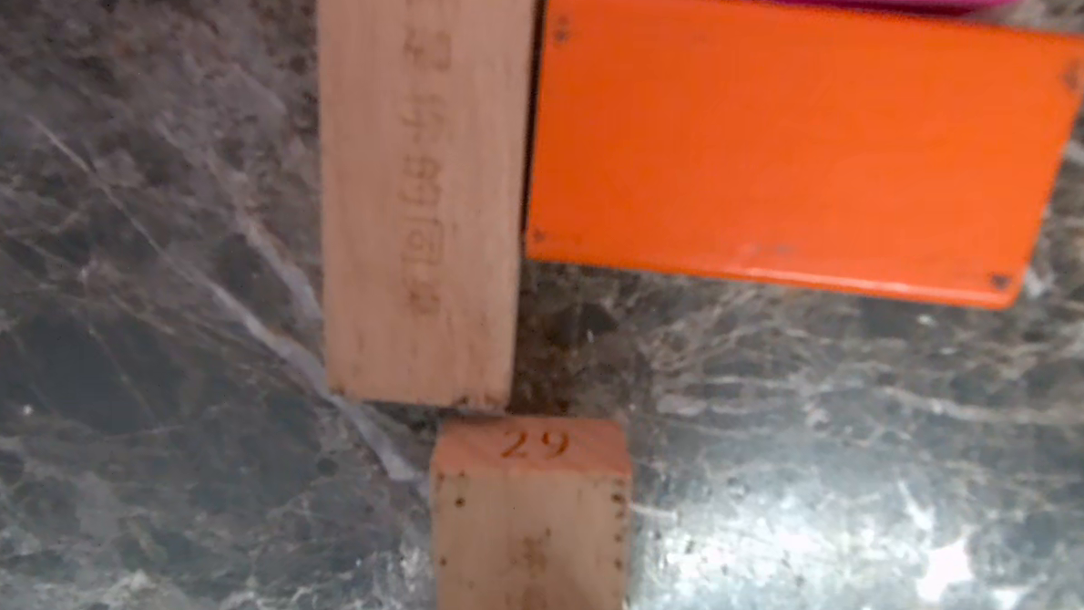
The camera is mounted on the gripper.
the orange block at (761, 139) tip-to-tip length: 0.06 m
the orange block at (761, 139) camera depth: 0.07 m
